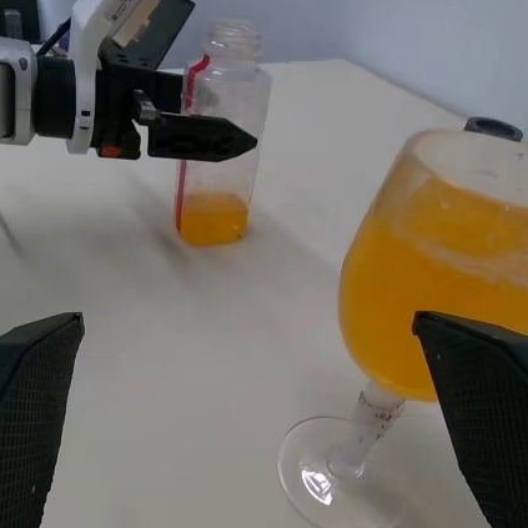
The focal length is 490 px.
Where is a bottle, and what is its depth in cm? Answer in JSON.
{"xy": [226, 84], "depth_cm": 31.4}
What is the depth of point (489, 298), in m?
0.153
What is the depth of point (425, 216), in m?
0.154
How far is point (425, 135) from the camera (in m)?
0.175
